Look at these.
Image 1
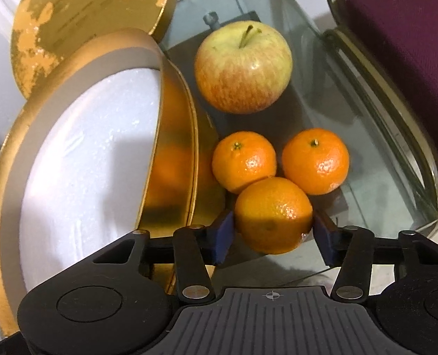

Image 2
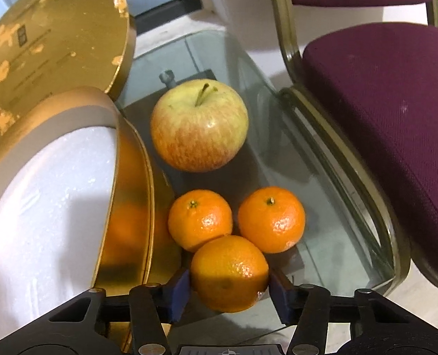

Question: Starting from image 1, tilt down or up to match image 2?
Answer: Up

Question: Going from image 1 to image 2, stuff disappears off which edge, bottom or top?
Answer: Bottom

